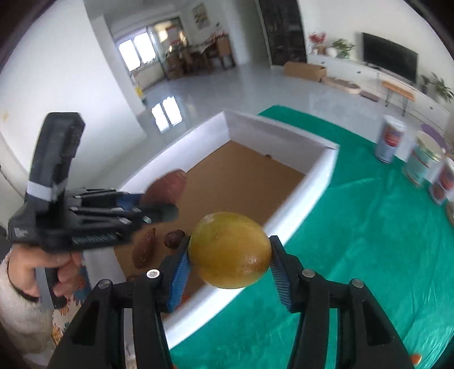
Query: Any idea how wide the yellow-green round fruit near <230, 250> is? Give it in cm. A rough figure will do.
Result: Approximately 5 cm.
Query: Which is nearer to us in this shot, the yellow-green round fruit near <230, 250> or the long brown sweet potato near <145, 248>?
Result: The yellow-green round fruit, I think.
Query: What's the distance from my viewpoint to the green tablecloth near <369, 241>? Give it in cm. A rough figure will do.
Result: Roughly 24 cm.
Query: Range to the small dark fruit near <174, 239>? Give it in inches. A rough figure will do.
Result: I'd estimate 12 in.
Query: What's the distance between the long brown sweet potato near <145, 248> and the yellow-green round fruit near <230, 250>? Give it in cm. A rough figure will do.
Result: Around 27 cm.
